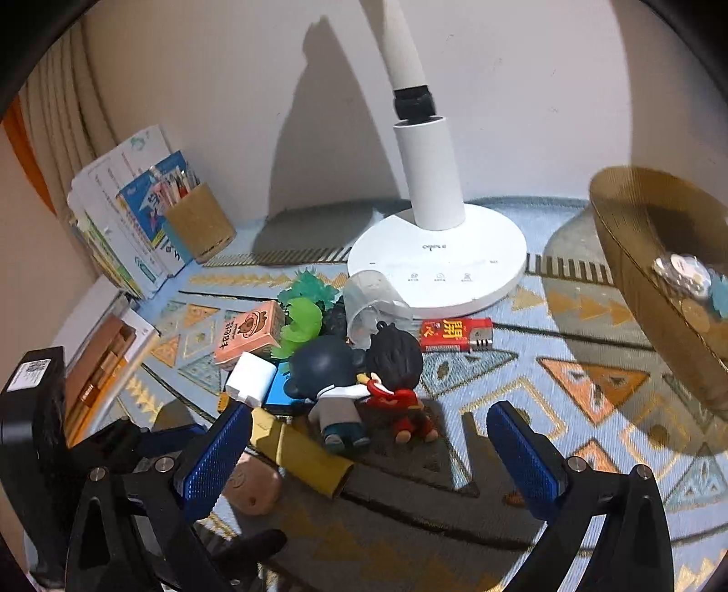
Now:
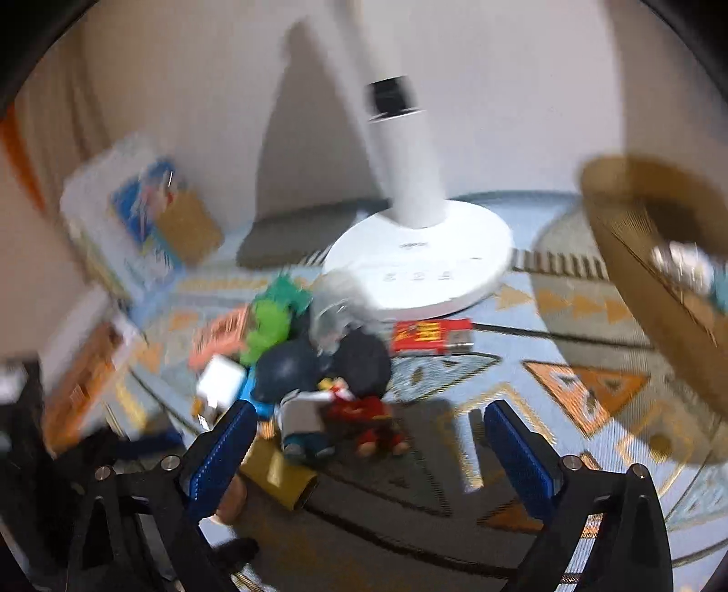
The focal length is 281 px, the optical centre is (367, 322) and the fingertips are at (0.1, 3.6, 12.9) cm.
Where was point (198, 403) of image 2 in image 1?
[224, 397]
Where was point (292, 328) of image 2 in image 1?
[323, 325]
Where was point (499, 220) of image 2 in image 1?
[514, 225]
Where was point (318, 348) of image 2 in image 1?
[352, 344]
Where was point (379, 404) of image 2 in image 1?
[412, 395]
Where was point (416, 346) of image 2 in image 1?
[441, 342]
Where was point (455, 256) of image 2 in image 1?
[474, 259]
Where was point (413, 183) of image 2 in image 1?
[434, 187]
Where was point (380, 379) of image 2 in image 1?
[410, 373]
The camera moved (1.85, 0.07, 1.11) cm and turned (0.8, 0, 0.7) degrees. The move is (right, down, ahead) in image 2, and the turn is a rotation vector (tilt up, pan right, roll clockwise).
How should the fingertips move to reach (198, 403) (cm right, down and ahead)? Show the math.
Same point in image 1: (224, 397)
Lens distortion: too large to triangulate
Depth by eye ~ 17.6 cm
Right of the camera ~ -12.6 cm
Down from the camera ~ 6.0 cm
From the fingertips = (right, down, depth) - fingertips = (-12.6, 6.0, 17.6) - (0.1, 3.6, 12.9) = (-12.7, 2.4, 4.7) cm
Is that point where the fingertips would close? no
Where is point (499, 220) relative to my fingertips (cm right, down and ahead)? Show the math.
Same point in image 1: (514, 225)
Lens distortion: too large to triangulate
Depth by eye ~ 20.8 cm
Right of the camera ~ 11.2 cm
Down from the camera ~ -8.6 cm
From the fingertips = (right, down, depth) - fingertips = (11.2, -8.6, 20.8) - (0.1, 3.6, 12.9) = (11.1, -12.2, 7.9) cm
Is that point where the fingertips would close? no
